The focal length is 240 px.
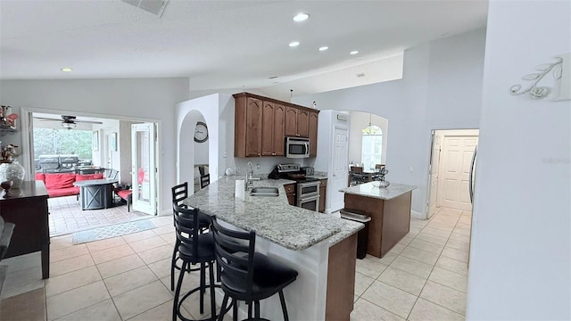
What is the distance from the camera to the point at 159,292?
247 cm

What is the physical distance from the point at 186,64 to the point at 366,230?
3.63m

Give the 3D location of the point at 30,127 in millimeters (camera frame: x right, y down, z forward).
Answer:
(-3627, -464, 3420)

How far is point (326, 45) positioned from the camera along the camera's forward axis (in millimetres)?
3896

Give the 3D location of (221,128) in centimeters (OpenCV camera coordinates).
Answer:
(-107, -53, 403)

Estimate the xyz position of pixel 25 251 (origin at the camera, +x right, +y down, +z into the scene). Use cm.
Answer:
(-278, 97, 256)

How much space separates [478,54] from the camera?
175 inches

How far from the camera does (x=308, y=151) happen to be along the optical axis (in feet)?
17.7

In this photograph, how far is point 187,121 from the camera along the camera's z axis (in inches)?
191

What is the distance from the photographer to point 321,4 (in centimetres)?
241

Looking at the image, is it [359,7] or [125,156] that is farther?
[125,156]

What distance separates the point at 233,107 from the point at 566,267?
4078 millimetres

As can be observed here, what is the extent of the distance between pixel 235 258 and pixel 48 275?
2798mm

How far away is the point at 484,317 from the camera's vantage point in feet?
3.17

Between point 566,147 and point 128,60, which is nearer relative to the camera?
point 566,147

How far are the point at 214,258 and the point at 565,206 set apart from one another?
197cm

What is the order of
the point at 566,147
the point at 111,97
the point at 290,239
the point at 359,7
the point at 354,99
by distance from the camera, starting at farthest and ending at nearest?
the point at 354,99, the point at 111,97, the point at 359,7, the point at 290,239, the point at 566,147

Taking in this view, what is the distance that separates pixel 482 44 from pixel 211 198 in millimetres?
5358

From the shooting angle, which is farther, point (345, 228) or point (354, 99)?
point (354, 99)

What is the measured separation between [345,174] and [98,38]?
5.20m

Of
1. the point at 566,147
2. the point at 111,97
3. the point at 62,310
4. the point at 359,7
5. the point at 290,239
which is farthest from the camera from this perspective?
the point at 111,97

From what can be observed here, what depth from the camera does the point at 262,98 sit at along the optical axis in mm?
4363

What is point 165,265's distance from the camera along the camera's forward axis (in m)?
3.03
